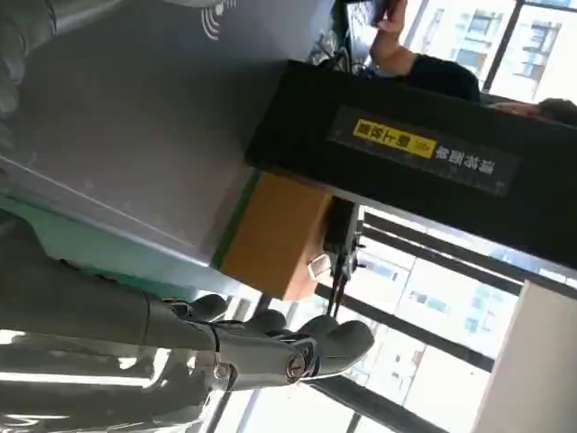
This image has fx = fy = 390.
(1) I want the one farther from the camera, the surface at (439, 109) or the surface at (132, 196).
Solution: the surface at (439, 109)
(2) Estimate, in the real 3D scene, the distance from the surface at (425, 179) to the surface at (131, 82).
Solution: about 12.6 inches
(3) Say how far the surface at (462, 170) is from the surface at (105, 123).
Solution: about 14.3 inches
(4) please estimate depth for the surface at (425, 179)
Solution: about 17.6 inches
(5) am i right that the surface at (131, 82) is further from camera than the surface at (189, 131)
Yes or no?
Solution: no
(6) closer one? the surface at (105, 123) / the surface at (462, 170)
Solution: the surface at (105, 123)
